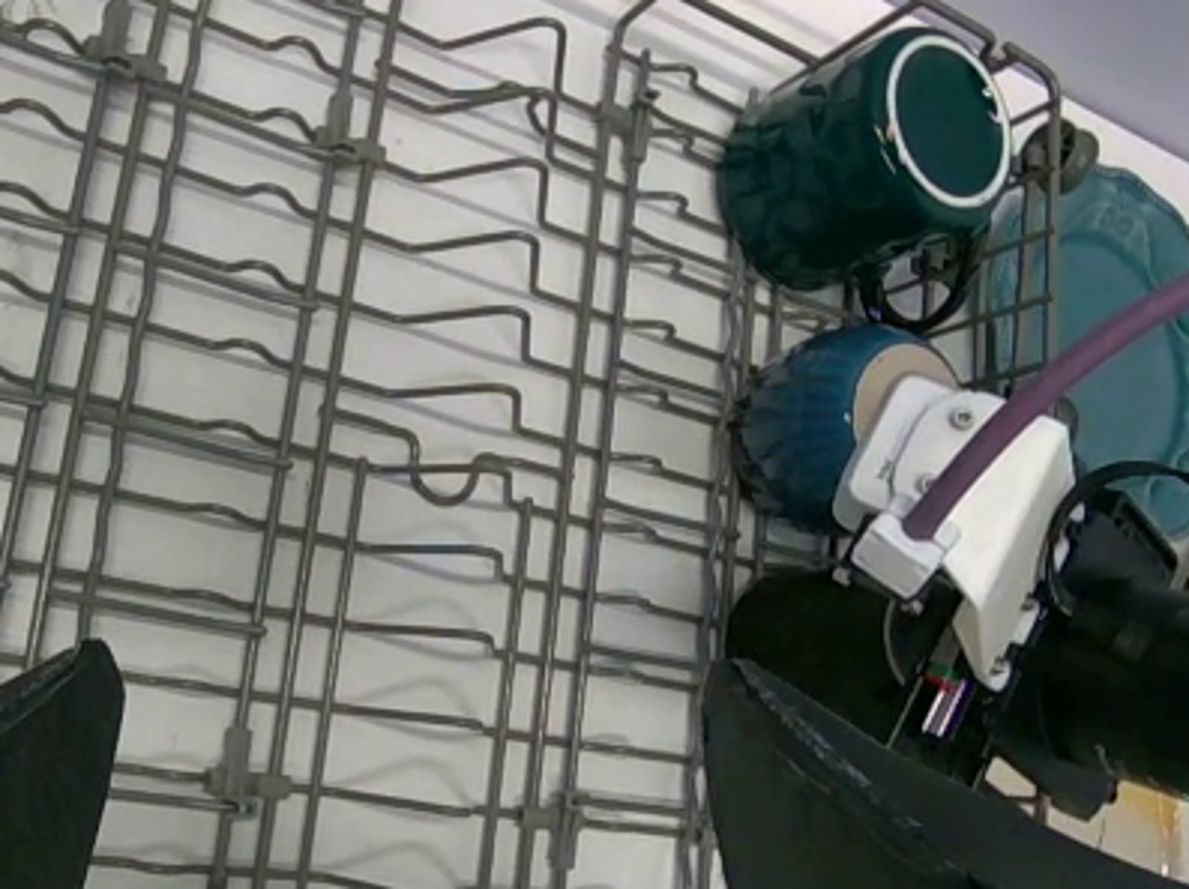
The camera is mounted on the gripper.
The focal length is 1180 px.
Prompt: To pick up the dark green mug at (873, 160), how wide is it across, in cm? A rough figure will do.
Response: 8

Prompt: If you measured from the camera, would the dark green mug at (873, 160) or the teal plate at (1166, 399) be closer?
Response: dark green mug

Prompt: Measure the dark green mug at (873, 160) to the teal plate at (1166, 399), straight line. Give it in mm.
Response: 312

